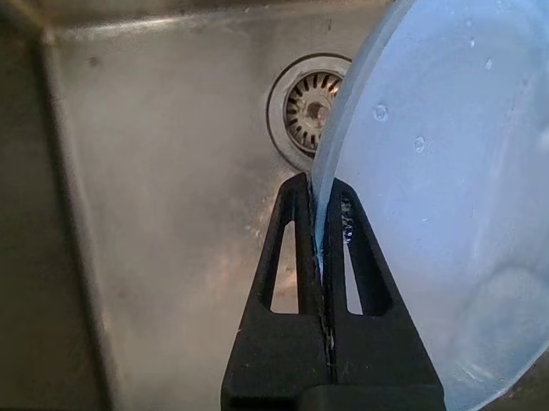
Depth to the point at (202, 84), please.
A: 36 cm B: 9 cm C: 69 cm D: 18 cm
Answer:
A
Find the distance between the point at (109, 205) and the camera.
A: 23 cm B: 50 cm C: 34 cm D: 74 cm
Answer:
C
Tell me how far into the scene the point at (145, 174) sits, measured from the camera.
A: 49 cm B: 34 cm
Answer:
B
the depth at the point at (64, 196)?
A: 9 cm B: 17 cm C: 32 cm
Answer:
C
Camera distance of the point at (117, 249)?
A: 17 cm B: 34 cm
Answer:
B
Estimate the distance between the camera and the point at (23, 37).
A: 60 cm B: 29 cm C: 7 cm D: 15 cm
Answer:
B
